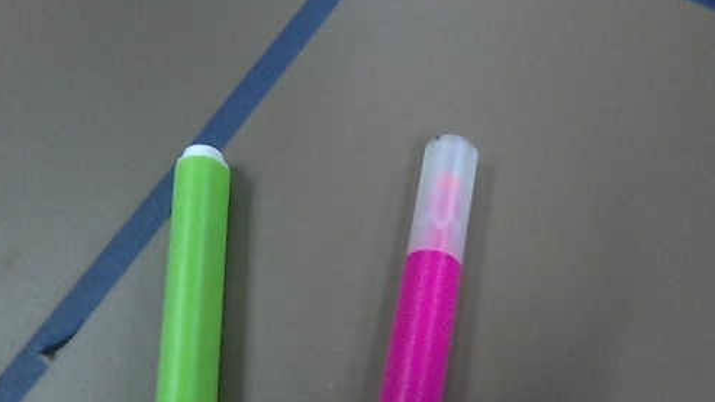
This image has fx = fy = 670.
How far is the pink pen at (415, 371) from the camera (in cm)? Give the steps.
Real size ≈ 1.6 cm
Edge pixels: (385, 365), (446, 377)
Size in the image = √((446 − 385)² + (377 − 365)²) = 62 px
Depth = focal length × real size ÷ size in the image = 670 × 1.6 ÷ 62 = 17.3 cm
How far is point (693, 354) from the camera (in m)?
0.179
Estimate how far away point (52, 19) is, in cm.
23.6
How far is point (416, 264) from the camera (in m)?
0.182
